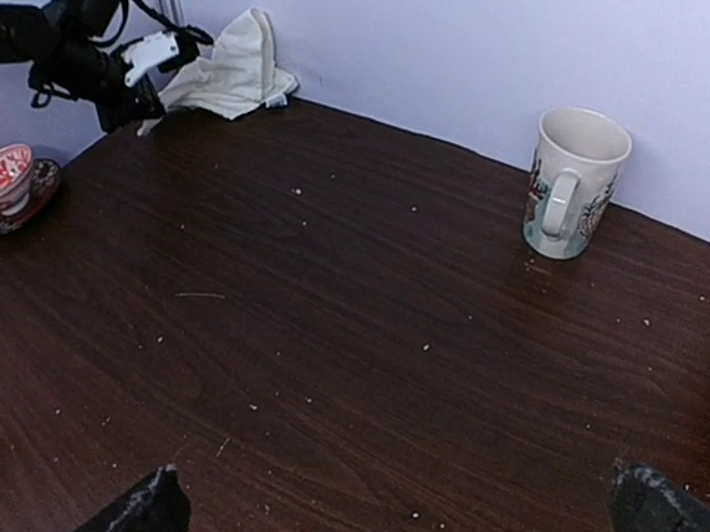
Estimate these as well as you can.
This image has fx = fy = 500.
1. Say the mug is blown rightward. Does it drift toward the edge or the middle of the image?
the edge
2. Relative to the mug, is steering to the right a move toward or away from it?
toward
